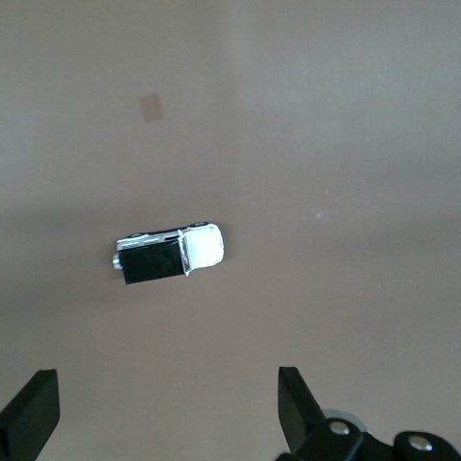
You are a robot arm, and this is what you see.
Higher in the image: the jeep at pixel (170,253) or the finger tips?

In the image, the jeep at pixel (170,253) appears higher than the finger tips.

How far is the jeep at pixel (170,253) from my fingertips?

Estimated at 267 mm.

